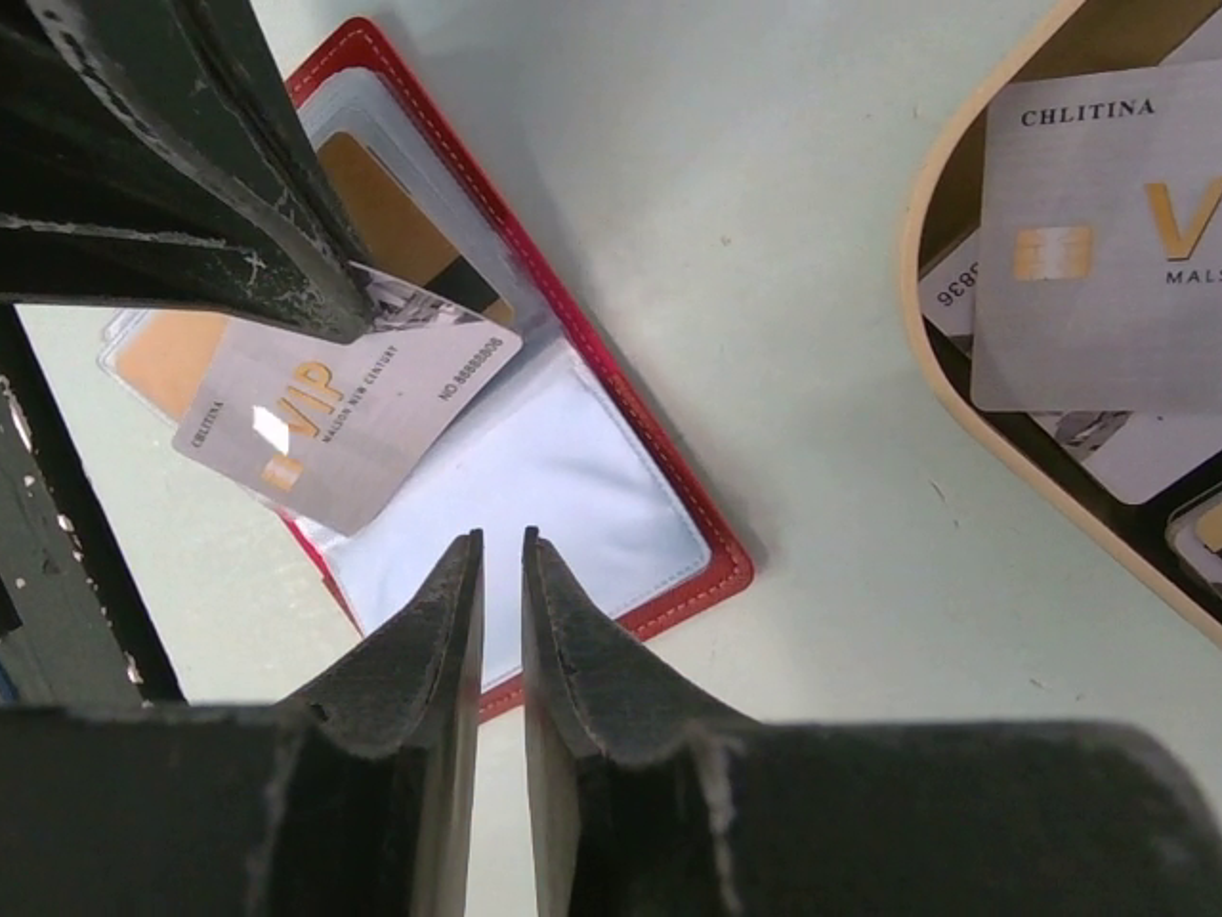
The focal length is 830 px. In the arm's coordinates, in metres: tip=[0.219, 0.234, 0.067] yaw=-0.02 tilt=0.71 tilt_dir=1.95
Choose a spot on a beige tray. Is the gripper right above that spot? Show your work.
Beige tray: pixel (1095, 37)
Going straight down, the gripper lands at: (572, 479)
Gap right in the image: about 0.089 m
Gap up in the image: about 0.086 m
Image right, in the arm's axes = (cos(yaw), sin(yaw)) = (cos(-0.02), sin(-0.02)) = (1.000, -0.020)
Image up, in the arm's axes = (-sin(yaw), cos(yaw)) = (0.020, 1.000)
Move = gap right * image right + gap up * image up = 0.089 * (1.000, -0.020) + 0.086 * (0.020, 1.000) = (0.091, 0.084) m
New position = tip + move = (0.219, 0.234) + (0.091, 0.084) = (0.310, 0.318) m
Distance to move = sqrt(0.091^2 + 0.084^2) = 0.124 m
Lined up (within 0.02 m)? 0.124 >= 0.02, so no
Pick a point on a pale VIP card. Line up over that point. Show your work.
Pale VIP card: pixel (314, 421)
Going straight down, the gripper lands at: (572, 479)
Gap right in the image: about -0.060 m
Gap up in the image: about 0.014 m
Image right, in the arm's axes = (cos(yaw), sin(yaw)) = (cos(-0.02), sin(-0.02)) = (1.000, -0.020)
Image up, in the arm's axes = (-sin(yaw), cos(yaw)) = (0.020, 1.000)
Move = gap right * image right + gap up * image up = -0.060 * (1.000, -0.020) + 0.014 * (0.020, 1.000) = (-0.060, 0.015) m
New position = tip + move = (0.219, 0.234) + (-0.060, 0.015) = (0.159, 0.249) m
Distance to move = sqrt((-0.060)^2 + 0.015^2) = 0.062 m
Lined up already (within 0.02 m)? 0.062 >= 0.02, so no
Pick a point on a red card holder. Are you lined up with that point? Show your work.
Red card holder: pixel (358, 46)
Going straight down, the gripper lands at: (572, 479)
Gap right in the image: about -0.052 m
Gap up in the image: about 0.099 m
Image right, in the arm's axes = (cos(yaw), sin(yaw)) = (cos(-0.02), sin(-0.02)) = (1.000, -0.020)
Image up, in the arm's axes = (-sin(yaw), cos(yaw)) = (0.020, 1.000)
Move = gap right * image right + gap up * image up = -0.052 * (1.000, -0.020) + 0.099 * (0.020, 1.000) = (-0.050, 0.100) m
New position = tip + move = (0.219, 0.234) + (-0.050, 0.100) = (0.169, 0.334) m
Distance to move = sqrt((-0.050)^2 + 0.100^2) = 0.112 m
Lined up (within 0.02 m)? 0.112 >= 0.02, so no
